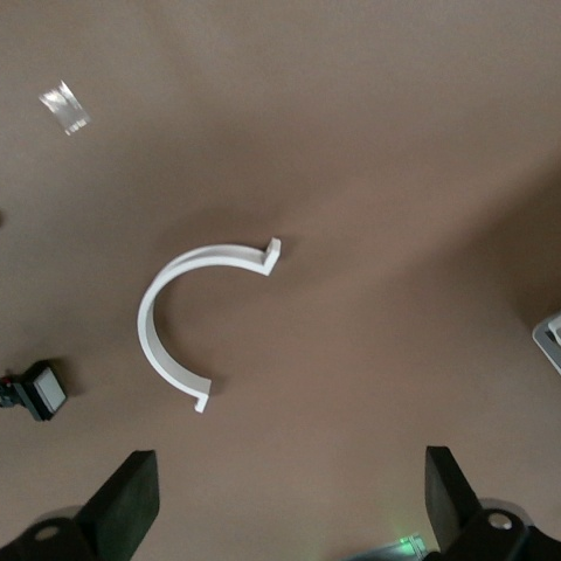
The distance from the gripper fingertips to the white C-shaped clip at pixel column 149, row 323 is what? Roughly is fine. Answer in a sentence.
The white C-shaped clip at pixel column 149, row 323 sits 300 mm from the gripper's fingertips.
